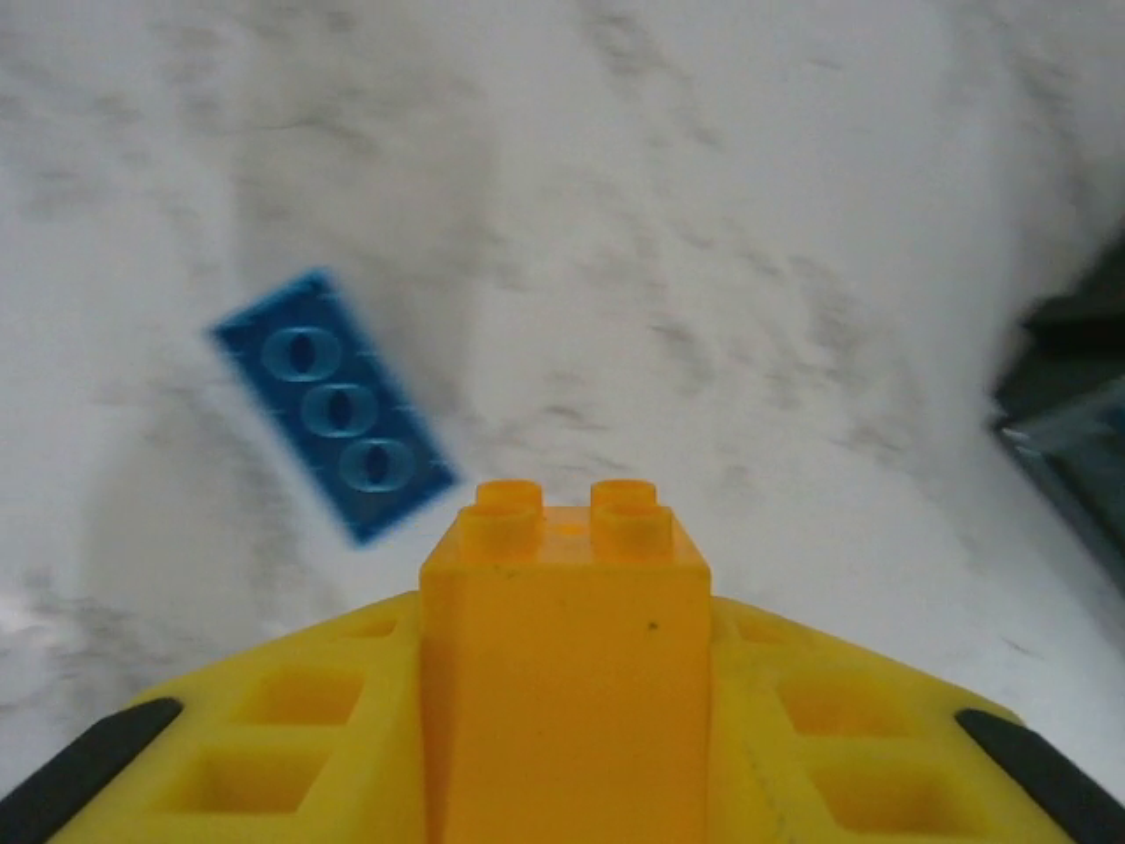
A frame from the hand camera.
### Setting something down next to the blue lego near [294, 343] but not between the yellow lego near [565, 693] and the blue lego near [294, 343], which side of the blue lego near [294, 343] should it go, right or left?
left

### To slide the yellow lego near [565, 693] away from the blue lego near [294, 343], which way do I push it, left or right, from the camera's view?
right

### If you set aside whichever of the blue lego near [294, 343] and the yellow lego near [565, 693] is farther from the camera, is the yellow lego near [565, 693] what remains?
yes

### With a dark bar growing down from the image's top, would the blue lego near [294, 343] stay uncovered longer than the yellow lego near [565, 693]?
no

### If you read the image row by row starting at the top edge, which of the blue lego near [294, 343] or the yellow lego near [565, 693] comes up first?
the blue lego

